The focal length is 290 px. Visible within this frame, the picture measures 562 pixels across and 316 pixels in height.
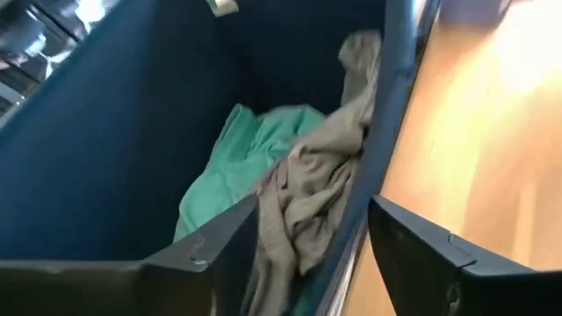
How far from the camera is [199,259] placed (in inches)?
2.39

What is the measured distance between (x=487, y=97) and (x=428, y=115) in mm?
78

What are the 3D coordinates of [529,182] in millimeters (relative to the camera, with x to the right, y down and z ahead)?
(278, 24, 318)

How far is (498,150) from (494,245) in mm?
121

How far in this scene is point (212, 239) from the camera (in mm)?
70

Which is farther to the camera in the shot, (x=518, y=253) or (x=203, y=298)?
(x=518, y=253)

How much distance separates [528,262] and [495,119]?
0.594ft

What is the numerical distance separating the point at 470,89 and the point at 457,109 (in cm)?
4.0

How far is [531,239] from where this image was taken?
0.291 meters

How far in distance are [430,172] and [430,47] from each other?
0.774ft

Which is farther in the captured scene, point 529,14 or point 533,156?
point 529,14

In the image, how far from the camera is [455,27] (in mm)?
471

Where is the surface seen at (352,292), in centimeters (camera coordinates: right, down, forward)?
(8.1, 15.4, 33.1)

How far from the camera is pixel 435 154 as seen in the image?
0.376 m

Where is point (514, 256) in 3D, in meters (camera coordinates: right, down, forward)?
(0.238, 0.099, 0.290)

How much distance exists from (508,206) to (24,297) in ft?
1.306

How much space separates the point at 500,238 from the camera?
0.302 m

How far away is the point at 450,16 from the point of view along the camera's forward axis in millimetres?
467

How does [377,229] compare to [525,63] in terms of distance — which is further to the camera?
[525,63]

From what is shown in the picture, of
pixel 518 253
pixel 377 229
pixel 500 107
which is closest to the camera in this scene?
pixel 377 229

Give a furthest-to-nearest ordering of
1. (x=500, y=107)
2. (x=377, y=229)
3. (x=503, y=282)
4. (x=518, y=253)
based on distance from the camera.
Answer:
1. (x=500, y=107)
2. (x=518, y=253)
3. (x=377, y=229)
4. (x=503, y=282)

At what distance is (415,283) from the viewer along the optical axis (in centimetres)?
7.3

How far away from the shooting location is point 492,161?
1.132 ft
